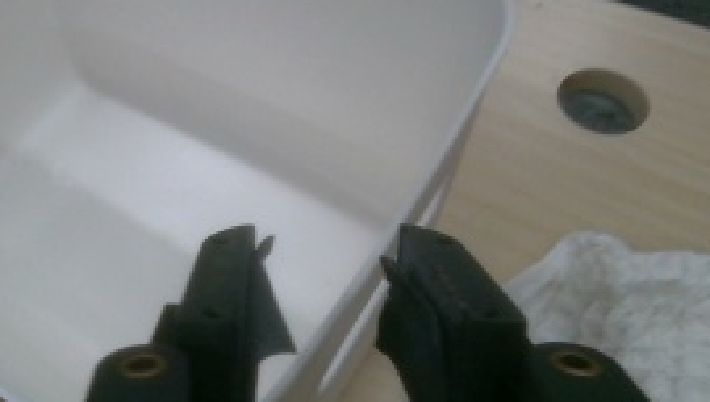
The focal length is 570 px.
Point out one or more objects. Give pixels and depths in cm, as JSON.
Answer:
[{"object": "white waffle cloth", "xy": [669, 342], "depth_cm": 24.9}]

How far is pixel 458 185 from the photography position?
319 millimetres

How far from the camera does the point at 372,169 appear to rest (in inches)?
11.02

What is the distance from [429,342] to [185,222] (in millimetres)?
222

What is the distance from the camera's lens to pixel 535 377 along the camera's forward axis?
0.067m

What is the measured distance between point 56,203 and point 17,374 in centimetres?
9.0

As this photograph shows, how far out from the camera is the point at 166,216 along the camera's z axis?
0.916 ft

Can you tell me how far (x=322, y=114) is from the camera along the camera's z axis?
278 mm

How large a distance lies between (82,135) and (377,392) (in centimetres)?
20.9

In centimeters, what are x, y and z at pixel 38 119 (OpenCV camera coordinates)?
(-18.2, -4.7, 30.9)

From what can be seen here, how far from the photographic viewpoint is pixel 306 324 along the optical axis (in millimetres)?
264

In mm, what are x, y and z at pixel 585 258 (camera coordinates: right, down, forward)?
(111, 29, 295)

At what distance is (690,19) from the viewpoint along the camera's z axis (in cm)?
131.8

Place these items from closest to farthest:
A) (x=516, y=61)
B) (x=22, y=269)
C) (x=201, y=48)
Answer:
1. (x=22, y=269)
2. (x=201, y=48)
3. (x=516, y=61)

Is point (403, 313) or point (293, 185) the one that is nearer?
point (403, 313)

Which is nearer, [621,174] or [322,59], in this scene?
[322,59]

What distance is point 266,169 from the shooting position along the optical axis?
299mm

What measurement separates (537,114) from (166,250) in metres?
0.220
